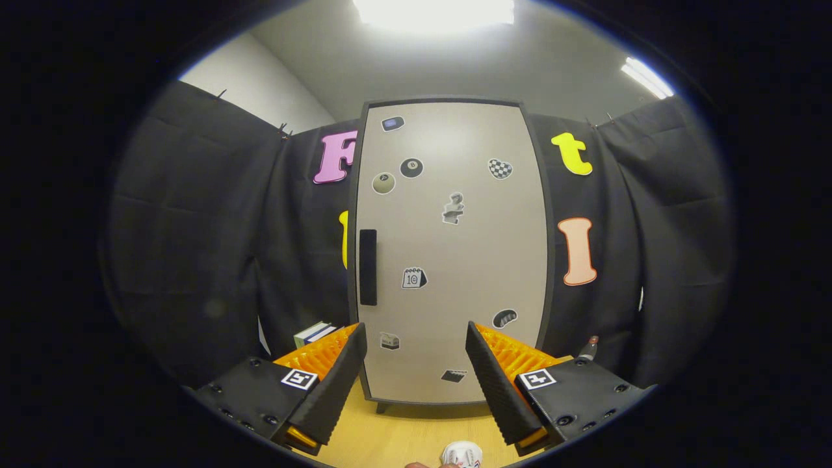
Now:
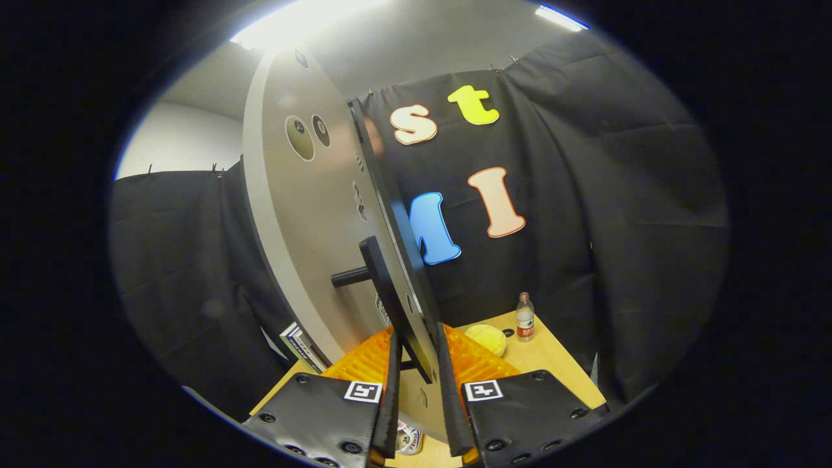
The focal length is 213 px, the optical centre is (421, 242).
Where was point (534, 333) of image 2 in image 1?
hidden
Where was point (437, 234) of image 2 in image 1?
hidden
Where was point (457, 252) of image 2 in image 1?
hidden
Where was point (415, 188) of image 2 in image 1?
hidden
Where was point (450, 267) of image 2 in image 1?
hidden
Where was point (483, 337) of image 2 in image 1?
hidden
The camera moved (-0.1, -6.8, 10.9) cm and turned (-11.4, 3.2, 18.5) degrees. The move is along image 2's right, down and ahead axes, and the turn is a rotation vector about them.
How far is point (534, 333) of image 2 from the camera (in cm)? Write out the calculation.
In image 1: hidden, so can't triangulate
Depth ≈ 60.2 cm
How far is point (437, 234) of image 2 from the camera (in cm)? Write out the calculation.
In image 1: hidden, so can't triangulate
Depth ≈ 78.7 cm
